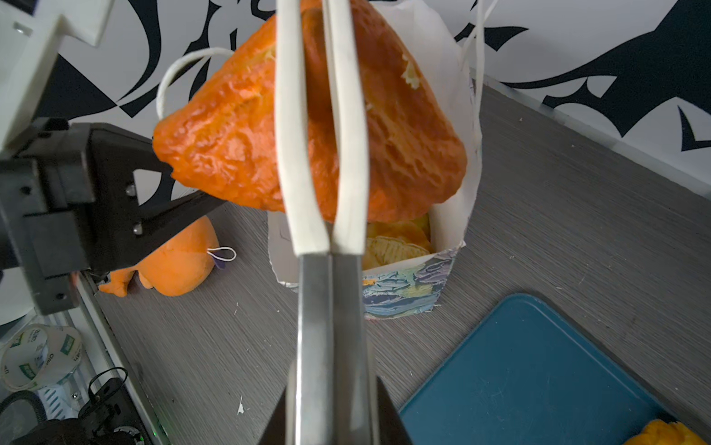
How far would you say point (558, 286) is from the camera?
409mm

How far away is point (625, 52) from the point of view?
0.403m

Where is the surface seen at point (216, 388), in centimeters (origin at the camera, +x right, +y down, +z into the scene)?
(-19.9, 22.1, 42.4)

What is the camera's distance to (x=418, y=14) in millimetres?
249

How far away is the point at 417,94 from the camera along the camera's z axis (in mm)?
116

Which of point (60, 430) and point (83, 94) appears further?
point (83, 94)

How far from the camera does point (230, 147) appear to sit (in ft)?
0.346

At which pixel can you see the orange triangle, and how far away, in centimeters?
(240, 129), 10.3 centimeters

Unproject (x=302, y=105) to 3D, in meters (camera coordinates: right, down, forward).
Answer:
(-0.013, -0.026, 0.071)

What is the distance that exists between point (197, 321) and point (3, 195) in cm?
40.7

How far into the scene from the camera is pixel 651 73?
0.401 meters

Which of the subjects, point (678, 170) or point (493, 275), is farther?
point (678, 170)

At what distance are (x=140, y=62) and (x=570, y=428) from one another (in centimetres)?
70.5

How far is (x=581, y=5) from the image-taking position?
0.397 metres

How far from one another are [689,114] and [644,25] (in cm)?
12.5

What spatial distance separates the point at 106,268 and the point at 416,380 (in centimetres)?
35.7

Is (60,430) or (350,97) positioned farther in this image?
(60,430)

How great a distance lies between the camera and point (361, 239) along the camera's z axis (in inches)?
2.70
